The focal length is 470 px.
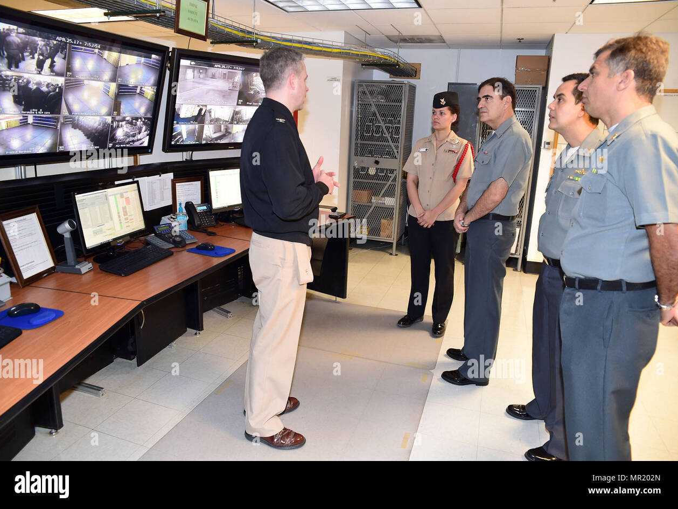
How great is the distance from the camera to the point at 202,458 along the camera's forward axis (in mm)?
2174

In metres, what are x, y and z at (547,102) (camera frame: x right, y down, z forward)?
(2.28, -1.66, 5.17)

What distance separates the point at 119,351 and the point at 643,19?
4.91 meters

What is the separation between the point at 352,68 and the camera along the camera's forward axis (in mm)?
5813

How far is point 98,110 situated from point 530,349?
3.24 meters

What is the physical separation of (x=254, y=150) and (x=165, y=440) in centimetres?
144

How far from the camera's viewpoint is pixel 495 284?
2.84 meters

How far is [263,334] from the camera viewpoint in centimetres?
214

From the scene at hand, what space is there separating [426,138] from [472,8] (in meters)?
1.24

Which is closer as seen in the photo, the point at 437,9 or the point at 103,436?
the point at 103,436

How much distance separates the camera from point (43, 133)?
235 cm

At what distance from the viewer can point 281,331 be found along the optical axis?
2148 mm

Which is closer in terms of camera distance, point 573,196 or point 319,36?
point 573,196

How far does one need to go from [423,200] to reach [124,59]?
2228 millimetres

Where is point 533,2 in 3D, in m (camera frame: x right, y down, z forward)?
(1.52, -1.97, 3.72)

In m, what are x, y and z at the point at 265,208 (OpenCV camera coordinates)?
(-0.32, -0.20, 2.06)

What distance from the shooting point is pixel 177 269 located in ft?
8.46

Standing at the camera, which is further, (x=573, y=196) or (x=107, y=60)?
(x=107, y=60)

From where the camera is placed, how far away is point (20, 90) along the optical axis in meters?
2.14

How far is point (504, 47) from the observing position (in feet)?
19.5

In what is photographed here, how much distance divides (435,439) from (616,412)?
0.98 meters
